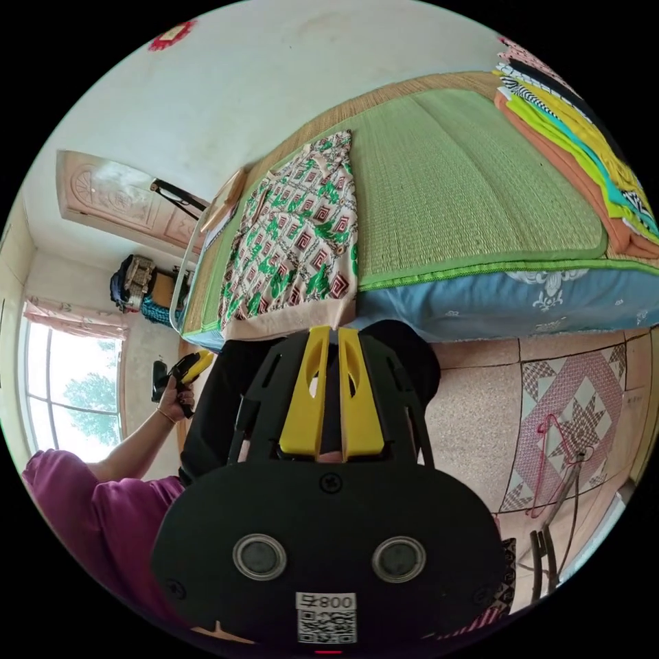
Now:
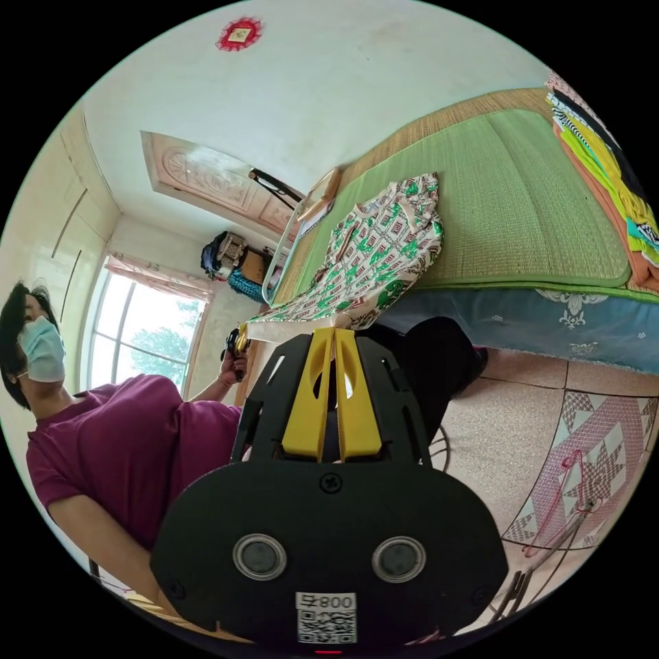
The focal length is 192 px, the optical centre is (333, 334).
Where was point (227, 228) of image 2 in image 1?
[133, 251]
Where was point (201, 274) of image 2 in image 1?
[112, 309]
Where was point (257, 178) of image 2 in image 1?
[159, 190]
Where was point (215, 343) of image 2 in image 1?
[141, 384]
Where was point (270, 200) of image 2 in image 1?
[174, 213]
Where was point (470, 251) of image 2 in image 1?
[407, 234]
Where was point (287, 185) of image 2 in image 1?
[190, 194]
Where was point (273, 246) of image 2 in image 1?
[179, 263]
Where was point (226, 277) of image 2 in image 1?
[138, 307]
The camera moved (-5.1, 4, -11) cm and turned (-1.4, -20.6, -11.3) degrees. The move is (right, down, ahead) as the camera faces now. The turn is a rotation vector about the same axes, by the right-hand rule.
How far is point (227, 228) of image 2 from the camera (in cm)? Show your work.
Same point in image 1: (133, 251)
Lens distortion: too large to triangulate
Estimated depth: about 223.3 cm
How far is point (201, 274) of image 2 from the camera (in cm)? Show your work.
Same point in image 1: (112, 309)
Lens distortion: too large to triangulate
Estimated depth: about 271.8 cm
